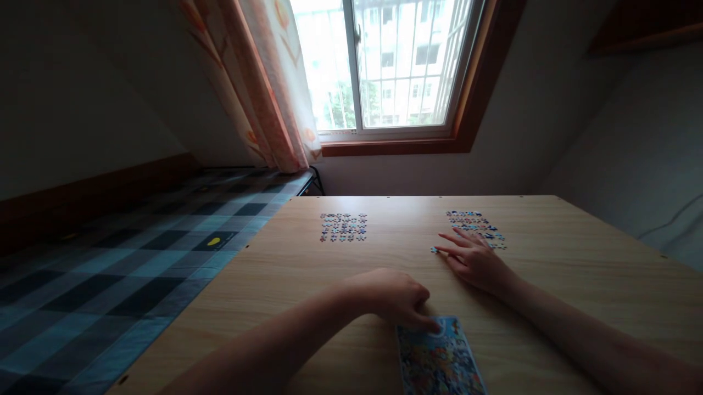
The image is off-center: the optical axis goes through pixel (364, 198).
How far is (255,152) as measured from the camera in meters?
1.074

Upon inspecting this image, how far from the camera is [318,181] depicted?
1258 millimetres

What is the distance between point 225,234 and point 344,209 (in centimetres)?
47.8

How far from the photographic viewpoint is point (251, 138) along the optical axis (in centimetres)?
101.4

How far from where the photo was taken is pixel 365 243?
42.3 cm

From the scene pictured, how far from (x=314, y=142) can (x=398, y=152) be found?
52.7 centimetres

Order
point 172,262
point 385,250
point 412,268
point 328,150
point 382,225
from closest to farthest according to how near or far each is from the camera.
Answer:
point 412,268 → point 385,250 → point 382,225 → point 172,262 → point 328,150

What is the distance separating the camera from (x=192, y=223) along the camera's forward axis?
0.725m

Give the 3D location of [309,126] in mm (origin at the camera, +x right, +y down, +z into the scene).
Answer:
(-319, -559, 1022)

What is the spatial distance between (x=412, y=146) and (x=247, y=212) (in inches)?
39.59

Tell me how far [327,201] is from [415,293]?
448 millimetres

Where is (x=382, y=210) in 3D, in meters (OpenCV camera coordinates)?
(0.057, 0.049, 0.550)

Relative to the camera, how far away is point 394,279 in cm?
25.9

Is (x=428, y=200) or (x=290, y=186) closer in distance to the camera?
(x=428, y=200)

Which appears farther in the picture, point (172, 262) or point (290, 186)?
point (290, 186)

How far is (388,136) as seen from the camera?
1144mm

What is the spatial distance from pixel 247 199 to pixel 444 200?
0.895 meters

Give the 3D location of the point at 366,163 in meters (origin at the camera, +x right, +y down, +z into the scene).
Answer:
(0.019, -0.308, 1.180)

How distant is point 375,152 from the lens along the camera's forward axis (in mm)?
1118

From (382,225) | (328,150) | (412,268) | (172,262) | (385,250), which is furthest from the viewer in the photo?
(328,150)

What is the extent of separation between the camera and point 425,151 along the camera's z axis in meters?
1.093

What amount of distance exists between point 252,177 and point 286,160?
0.937 feet
